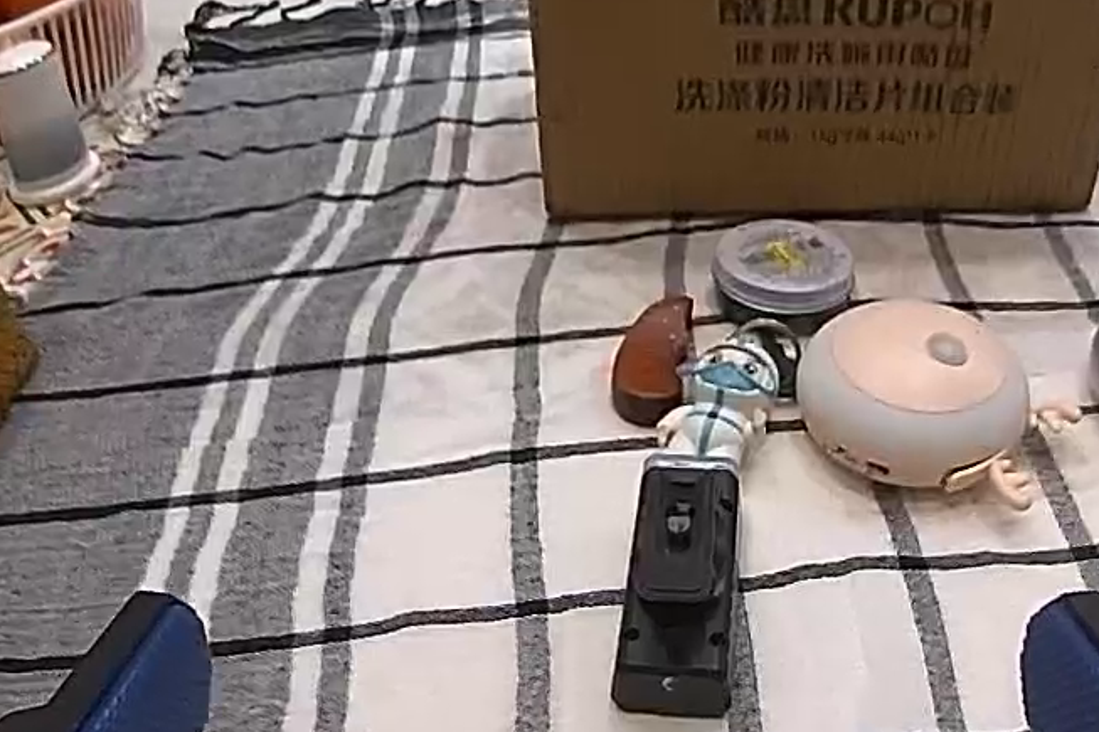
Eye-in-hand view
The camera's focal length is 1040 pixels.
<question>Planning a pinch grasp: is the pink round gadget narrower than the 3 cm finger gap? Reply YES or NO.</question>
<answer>NO.</answer>
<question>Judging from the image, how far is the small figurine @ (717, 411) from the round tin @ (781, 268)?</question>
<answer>My estimate is 7.6 cm.</answer>
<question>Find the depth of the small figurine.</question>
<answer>It's 29.5 cm away.</answer>
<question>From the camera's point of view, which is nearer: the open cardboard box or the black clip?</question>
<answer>Looks like the black clip.</answer>
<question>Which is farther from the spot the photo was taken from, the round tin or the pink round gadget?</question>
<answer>I'd go with the round tin.</answer>
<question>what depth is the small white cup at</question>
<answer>Somewhere near 43.7 cm.</answer>
